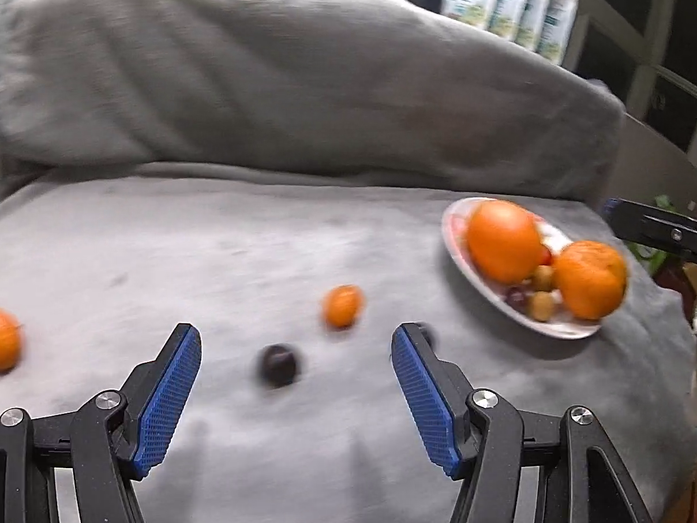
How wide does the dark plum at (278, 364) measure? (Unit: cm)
About 2.4 cm.

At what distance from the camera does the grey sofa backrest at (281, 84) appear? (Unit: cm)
29.1 cm or so.

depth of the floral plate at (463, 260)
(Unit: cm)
Around 24.7 cm.

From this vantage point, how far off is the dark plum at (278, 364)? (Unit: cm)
Close to 18.2 cm.

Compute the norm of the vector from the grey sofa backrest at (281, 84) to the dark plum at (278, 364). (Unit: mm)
Approximately 229 mm.

